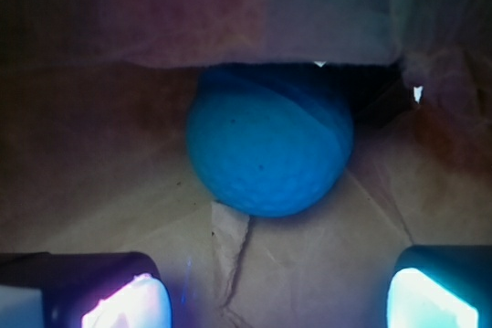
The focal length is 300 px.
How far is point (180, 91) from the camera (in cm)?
8.3
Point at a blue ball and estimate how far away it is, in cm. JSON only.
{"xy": [267, 142], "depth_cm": 6.2}
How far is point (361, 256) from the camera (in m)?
0.08
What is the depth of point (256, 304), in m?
0.08
